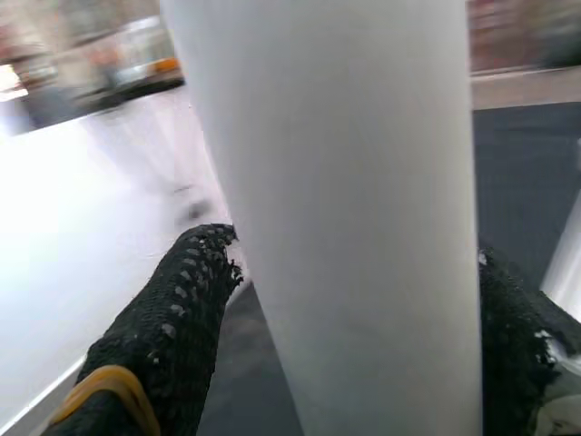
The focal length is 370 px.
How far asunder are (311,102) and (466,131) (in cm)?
2.3

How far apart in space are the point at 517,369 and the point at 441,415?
15 mm

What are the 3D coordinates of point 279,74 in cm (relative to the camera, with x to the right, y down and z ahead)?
(-0.1, -1.9, 4.9)

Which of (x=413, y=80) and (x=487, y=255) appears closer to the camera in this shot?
(x=413, y=80)

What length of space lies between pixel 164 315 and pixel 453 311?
0.047 metres

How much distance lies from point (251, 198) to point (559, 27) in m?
1.079

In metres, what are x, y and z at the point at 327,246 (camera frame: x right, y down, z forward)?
(0.006, 0.005, 0.054)

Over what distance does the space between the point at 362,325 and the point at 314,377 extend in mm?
17

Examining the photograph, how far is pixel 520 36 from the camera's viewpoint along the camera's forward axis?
0.868 metres

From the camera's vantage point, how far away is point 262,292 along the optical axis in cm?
6.3

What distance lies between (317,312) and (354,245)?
1.4 cm

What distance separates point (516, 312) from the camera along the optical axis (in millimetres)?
61

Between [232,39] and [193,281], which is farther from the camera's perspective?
[193,281]

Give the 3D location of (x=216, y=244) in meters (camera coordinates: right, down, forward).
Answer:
(-0.016, 0.007, 0.081)

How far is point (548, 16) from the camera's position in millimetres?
832

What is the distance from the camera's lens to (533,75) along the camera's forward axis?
0.878 meters

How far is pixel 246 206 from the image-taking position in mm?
59

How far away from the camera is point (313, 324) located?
0.060m

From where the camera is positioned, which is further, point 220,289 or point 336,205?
point 220,289

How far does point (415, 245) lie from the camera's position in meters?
0.053

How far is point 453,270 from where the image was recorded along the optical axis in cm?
5.5
